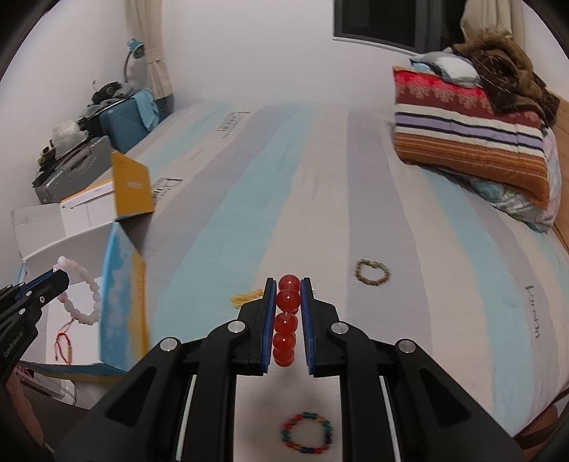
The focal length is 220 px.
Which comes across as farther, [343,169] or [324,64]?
[324,64]

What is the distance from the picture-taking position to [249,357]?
0.063m

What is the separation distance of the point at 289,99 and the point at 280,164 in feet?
2.023

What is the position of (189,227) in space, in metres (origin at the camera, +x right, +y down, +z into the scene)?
(-0.217, -0.008, 0.438)

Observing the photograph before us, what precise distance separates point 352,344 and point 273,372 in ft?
0.779

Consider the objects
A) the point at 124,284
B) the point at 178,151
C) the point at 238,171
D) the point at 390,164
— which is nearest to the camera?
the point at 124,284

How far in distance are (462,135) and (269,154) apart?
0.673 meters

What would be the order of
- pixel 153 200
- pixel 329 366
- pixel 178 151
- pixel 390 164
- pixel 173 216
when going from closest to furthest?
1. pixel 329 366
2. pixel 173 216
3. pixel 153 200
4. pixel 390 164
5. pixel 178 151

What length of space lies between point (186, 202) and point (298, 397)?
0.489 metres

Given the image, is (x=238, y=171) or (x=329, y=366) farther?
(x=238, y=171)

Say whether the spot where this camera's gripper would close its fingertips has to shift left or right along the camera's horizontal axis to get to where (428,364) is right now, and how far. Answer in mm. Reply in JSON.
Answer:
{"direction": "right", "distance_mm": 42}

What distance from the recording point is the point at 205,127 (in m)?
0.881

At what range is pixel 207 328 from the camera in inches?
11.21

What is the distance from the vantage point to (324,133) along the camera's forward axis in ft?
2.639

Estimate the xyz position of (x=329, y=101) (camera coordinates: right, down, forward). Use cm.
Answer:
(20.1, -67.8, 98.4)

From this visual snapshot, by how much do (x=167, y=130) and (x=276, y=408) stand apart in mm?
1149

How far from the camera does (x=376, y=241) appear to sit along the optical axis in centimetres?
41.6

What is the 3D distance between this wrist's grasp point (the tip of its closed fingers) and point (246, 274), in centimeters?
24.2

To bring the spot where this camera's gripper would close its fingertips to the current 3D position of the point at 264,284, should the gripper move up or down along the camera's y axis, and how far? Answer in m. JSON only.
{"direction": "down", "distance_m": 0.048}

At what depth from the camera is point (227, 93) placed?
1022mm

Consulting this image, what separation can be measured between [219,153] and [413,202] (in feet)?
2.108

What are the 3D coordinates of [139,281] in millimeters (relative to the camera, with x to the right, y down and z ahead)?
(-265, 88, 312)

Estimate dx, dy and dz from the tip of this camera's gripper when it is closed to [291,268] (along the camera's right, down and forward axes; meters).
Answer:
(0.001, 0.026, 0.237)

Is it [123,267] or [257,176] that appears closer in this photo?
[123,267]

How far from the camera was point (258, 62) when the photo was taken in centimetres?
88.2

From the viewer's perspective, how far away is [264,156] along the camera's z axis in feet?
2.224

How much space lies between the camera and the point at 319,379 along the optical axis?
0.238 m
